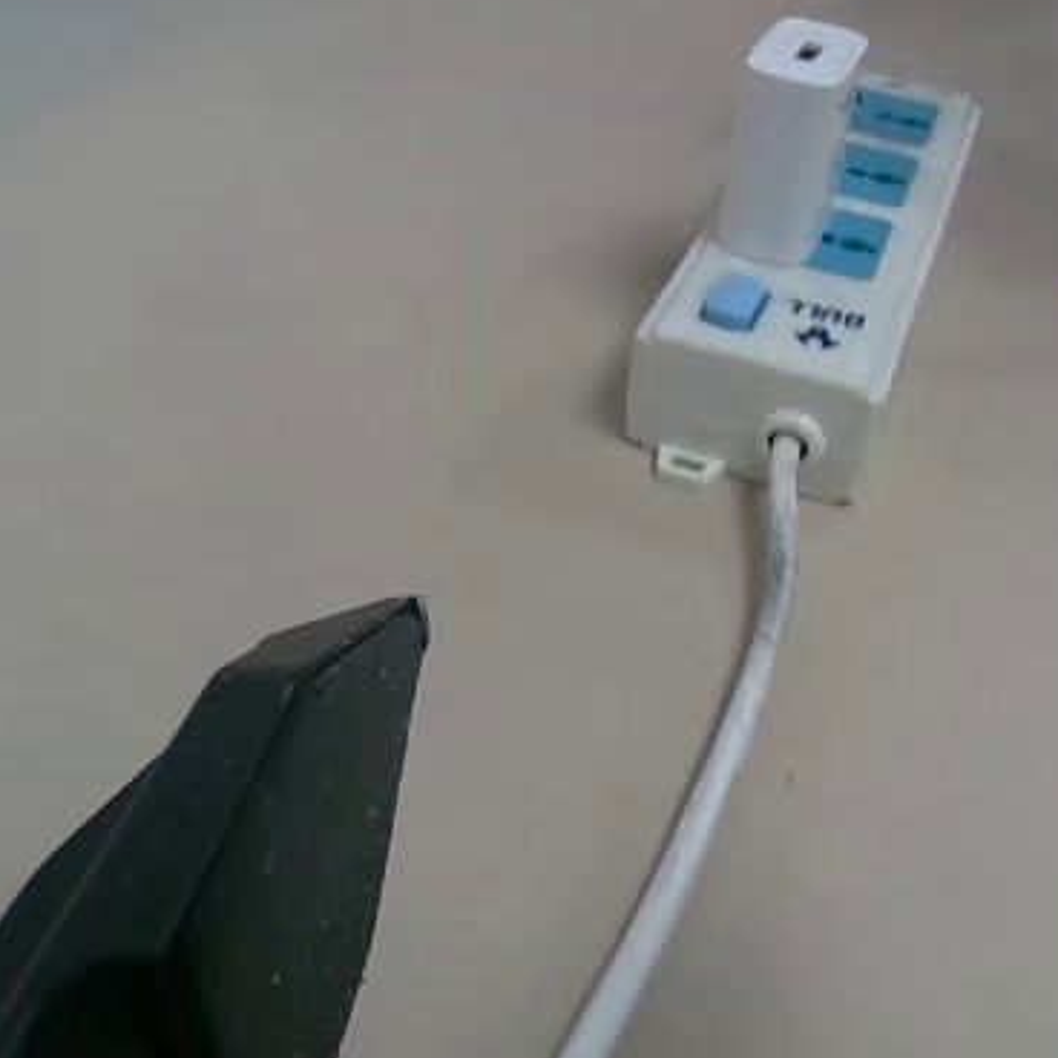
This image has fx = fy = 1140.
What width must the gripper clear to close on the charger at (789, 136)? It measures about 2.2 cm.
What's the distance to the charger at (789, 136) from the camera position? 23.8 cm from the camera.
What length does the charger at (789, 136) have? It's about 5.3 cm long.
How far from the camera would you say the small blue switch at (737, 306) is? Around 24.1 cm.
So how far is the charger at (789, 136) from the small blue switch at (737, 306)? It comes to 3.7 cm.
